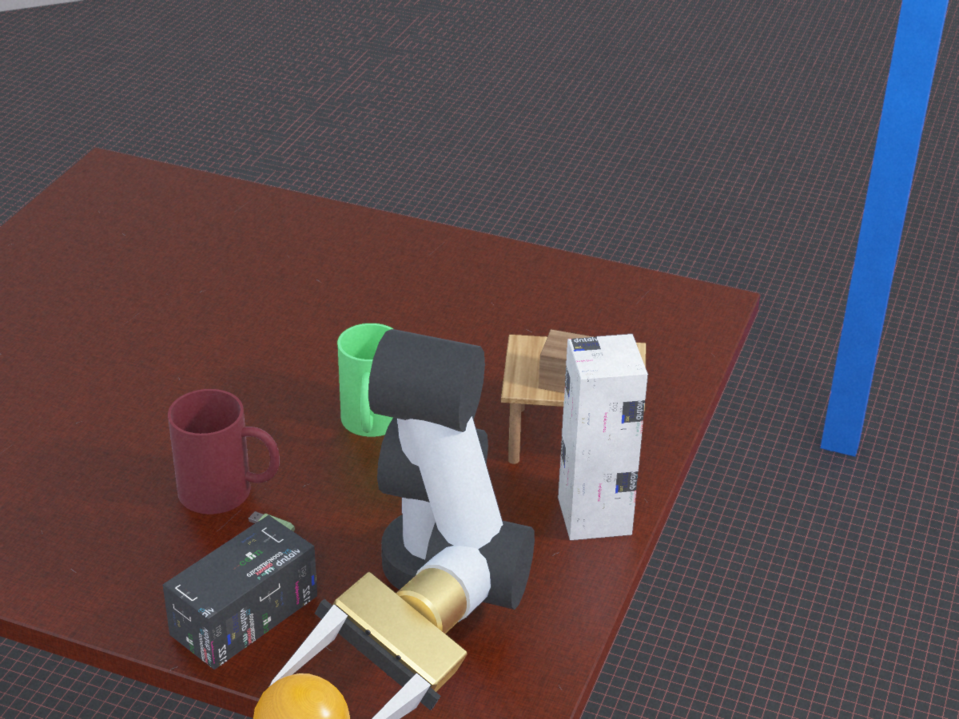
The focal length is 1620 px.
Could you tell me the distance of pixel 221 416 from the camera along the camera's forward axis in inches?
66.47

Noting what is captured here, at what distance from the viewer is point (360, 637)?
1381mm

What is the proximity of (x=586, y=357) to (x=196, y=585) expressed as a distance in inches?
16.71

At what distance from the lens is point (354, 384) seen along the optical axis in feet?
5.711

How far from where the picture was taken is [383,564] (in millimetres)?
1599

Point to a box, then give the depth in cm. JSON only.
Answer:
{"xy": [240, 591], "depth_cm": 148.9}

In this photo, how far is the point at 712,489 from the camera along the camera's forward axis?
2.850 m

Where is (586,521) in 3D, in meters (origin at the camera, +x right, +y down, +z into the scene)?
(0.108, 0.164, 1.637)

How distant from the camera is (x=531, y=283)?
2026 mm

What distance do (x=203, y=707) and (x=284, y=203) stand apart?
79.3 centimetres

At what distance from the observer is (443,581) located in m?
1.439

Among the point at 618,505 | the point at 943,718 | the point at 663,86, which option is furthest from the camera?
the point at 663,86

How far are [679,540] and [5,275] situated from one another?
124.8cm

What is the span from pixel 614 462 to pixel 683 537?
119.1 centimetres

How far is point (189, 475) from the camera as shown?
5.407 ft

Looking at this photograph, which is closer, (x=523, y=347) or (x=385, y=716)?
(x=385, y=716)

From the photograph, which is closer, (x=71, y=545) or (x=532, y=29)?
(x=71, y=545)

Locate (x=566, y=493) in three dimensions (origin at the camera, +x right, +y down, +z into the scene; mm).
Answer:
(88, 137, 1651)
